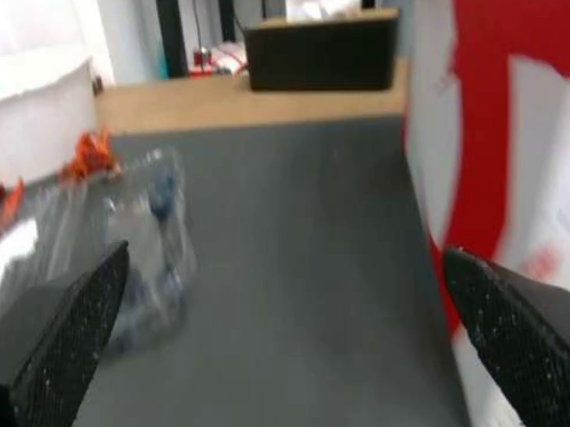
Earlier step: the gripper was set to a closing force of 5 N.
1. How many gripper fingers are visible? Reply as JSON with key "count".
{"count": 2}
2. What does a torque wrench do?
It tightens a bolt or nut to a chosen torque.
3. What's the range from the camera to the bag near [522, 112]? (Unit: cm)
13.5
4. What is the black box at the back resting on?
a light wooden surface
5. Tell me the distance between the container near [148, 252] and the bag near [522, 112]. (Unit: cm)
26.9
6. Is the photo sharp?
No, the scene looks blurry and out of focus.
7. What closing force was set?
The closing force was set to 5 N.
